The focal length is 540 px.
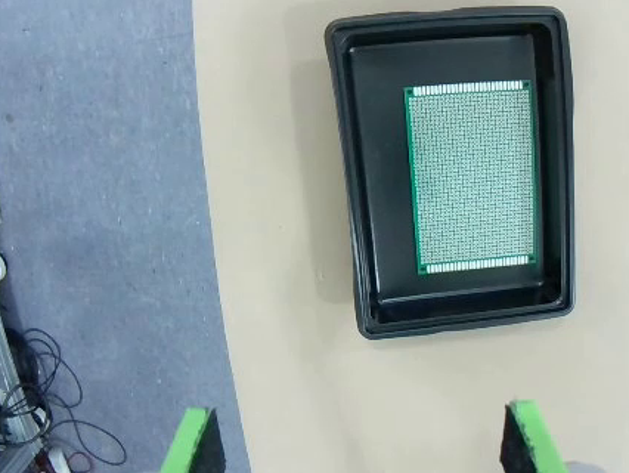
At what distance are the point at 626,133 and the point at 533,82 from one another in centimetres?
7.6

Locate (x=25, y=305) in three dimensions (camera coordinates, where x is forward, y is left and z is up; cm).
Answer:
(137.5, 83.7, -19.0)

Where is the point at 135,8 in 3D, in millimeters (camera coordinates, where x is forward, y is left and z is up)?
(1129, 430, 534)

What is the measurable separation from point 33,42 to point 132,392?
98.5cm

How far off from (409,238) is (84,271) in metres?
1.202

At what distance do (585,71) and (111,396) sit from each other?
4.860ft

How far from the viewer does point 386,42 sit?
301 millimetres

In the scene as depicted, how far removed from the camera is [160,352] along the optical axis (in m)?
1.370

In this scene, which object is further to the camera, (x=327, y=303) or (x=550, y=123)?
(x=327, y=303)

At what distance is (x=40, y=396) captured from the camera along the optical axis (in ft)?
4.711

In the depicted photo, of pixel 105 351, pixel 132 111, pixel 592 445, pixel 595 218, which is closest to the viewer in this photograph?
pixel 595 218

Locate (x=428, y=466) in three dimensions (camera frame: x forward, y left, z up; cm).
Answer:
(38.4, -8.8, -18.0)

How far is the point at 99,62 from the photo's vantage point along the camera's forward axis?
1.172 m

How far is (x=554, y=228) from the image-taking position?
0.308 meters

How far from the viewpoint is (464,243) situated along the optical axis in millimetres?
332

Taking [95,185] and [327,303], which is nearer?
[327,303]

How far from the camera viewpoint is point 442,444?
1.238ft

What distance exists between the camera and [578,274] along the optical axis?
334mm

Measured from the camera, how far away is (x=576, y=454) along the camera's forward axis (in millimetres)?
373

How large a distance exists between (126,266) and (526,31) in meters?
1.208

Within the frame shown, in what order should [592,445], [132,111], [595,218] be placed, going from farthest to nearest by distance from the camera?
[132,111], [592,445], [595,218]

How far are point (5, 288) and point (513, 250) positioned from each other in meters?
1.471

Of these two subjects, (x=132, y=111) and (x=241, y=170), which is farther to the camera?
(x=132, y=111)
